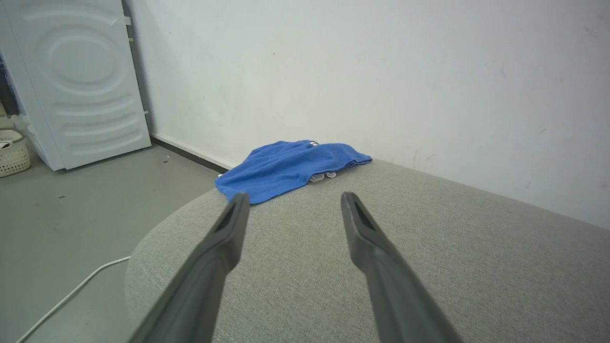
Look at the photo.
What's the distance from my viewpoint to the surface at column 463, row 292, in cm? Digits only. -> 23.9
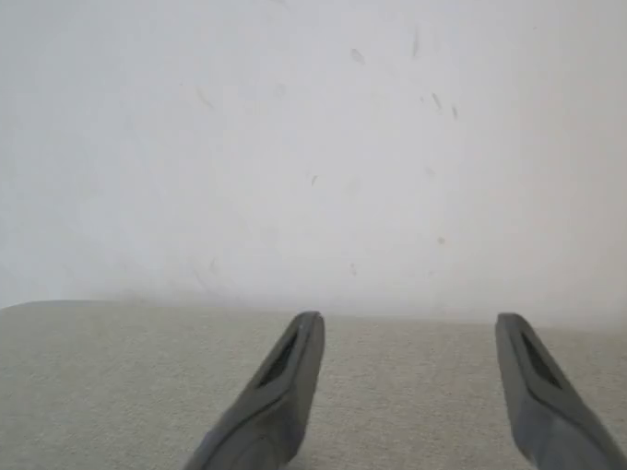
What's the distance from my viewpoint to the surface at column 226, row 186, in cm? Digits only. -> 62.5
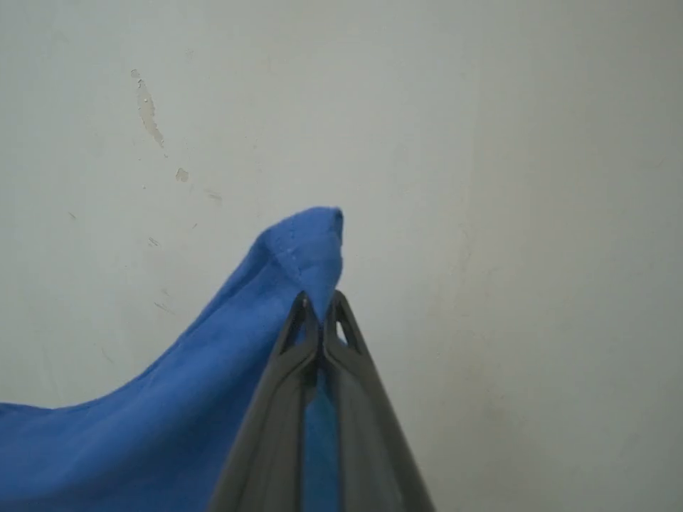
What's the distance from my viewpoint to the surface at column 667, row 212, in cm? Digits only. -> 31.9
